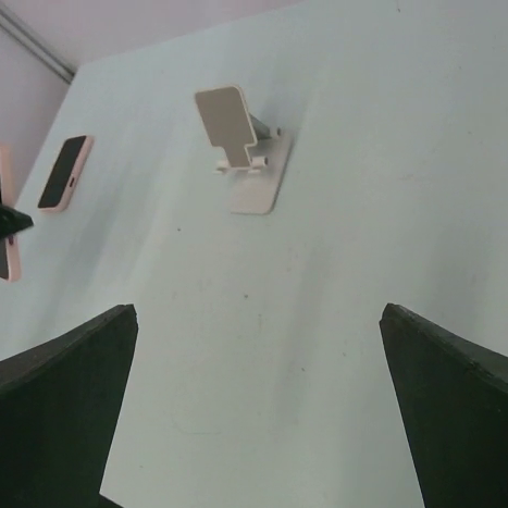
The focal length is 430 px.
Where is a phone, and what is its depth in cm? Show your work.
Position in the image: (72, 158)
Endpoints: (50, 211), (80, 136)
Apparent size = sqrt((80 - 50)^2 + (211 - 136)^2) = 81 px
Actual size: about 14.7 cm
Depth = focal length * actual size / apparent size = 430 * 14.7 / 81 = 78.0 cm
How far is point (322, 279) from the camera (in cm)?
43.5
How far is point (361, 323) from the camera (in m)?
0.398
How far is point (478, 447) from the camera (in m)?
0.084
